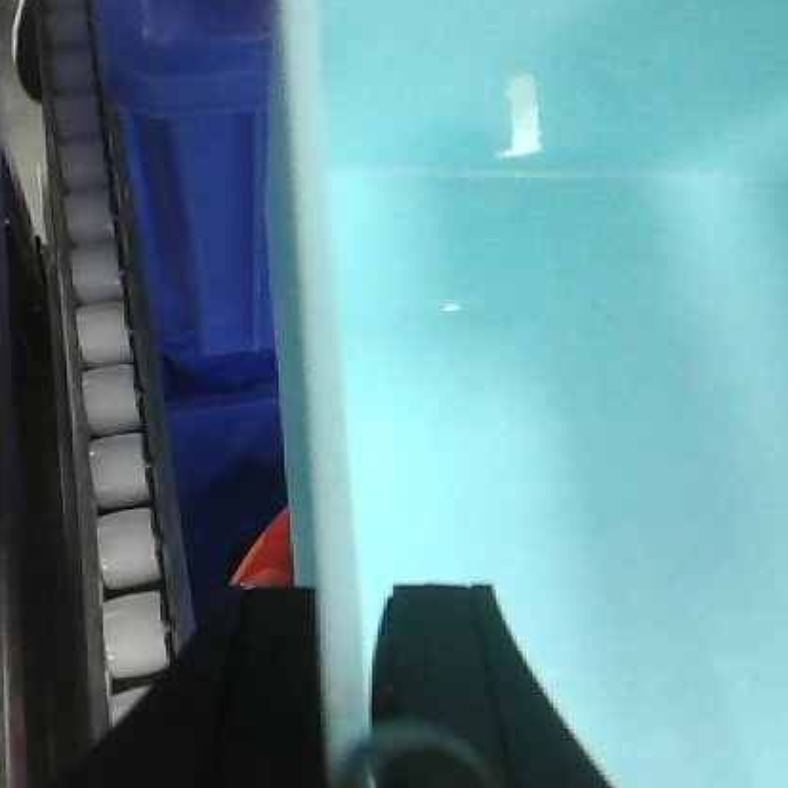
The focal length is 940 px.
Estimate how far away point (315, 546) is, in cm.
11.0
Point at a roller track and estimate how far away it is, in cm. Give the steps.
Pixel: (105, 382)
Opposite edges: (60, 346), (149, 334)
Size in the image = √((149 − 60)² + (346 − 334)²) = 90 px
Actual size ≈ 3.9 cm
Depth = focal length × actual size ÷ size in the image = 940 × 3.9 ÷ 90 = 40.7 cm
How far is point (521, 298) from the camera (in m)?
0.230
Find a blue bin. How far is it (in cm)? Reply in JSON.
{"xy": [651, 405], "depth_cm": 22.3}
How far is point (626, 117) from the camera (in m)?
0.236
